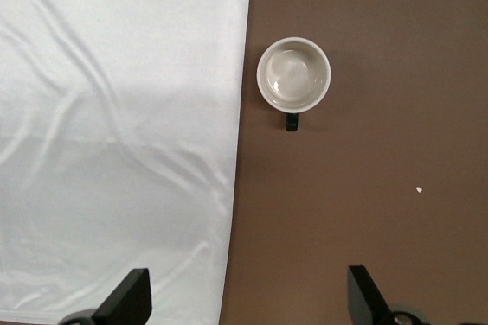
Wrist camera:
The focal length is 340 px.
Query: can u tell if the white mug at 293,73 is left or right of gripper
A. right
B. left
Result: A.
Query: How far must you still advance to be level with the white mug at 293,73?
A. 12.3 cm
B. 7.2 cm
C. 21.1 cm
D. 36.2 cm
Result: D.
